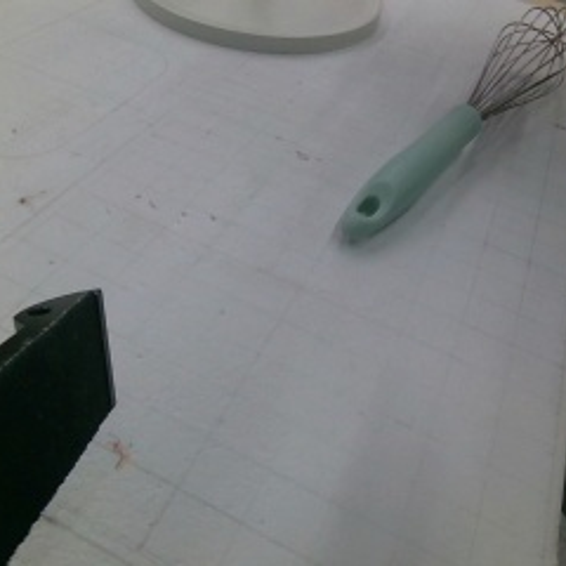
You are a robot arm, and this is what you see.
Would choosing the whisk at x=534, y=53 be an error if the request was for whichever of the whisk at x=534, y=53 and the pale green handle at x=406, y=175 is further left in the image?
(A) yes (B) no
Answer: (A) yes
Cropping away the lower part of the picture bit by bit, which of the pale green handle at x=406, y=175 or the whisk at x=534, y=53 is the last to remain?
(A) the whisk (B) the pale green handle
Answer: (A) the whisk
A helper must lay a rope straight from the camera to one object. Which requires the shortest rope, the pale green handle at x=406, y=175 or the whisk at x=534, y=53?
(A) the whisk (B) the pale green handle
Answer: (B) the pale green handle
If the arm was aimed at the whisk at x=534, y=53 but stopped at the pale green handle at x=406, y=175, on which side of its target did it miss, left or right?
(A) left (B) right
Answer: (A) left
